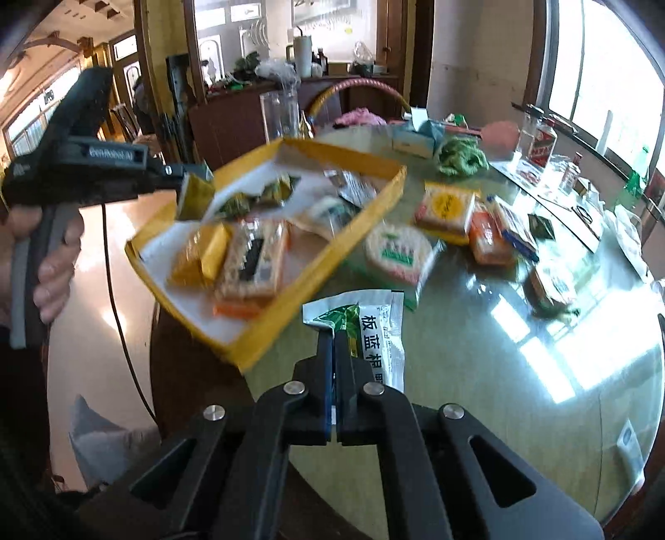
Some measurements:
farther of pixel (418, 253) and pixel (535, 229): pixel (535, 229)
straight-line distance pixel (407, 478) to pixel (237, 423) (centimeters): 5
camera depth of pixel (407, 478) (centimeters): 4
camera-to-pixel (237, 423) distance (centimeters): 7
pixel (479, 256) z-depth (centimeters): 25
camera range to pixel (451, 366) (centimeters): 22
